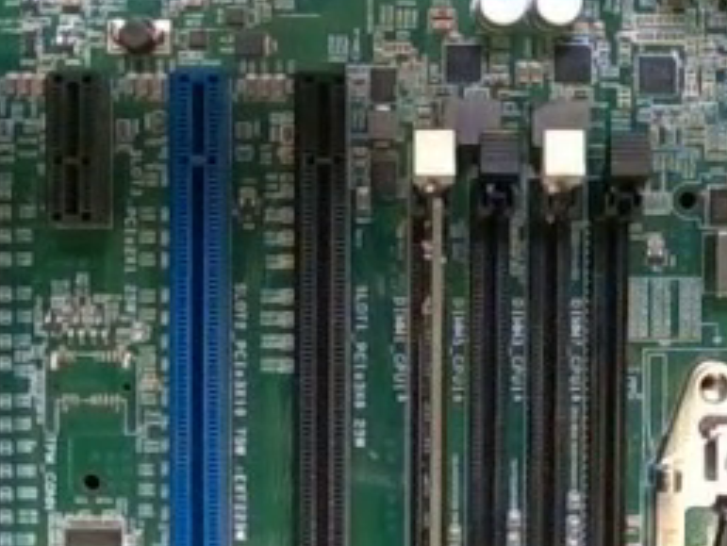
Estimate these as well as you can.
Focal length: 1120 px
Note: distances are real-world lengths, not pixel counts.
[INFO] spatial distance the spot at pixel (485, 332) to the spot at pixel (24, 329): 8.0 cm
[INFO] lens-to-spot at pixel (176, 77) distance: 18.2 cm
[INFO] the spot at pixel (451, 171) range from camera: 17.2 cm
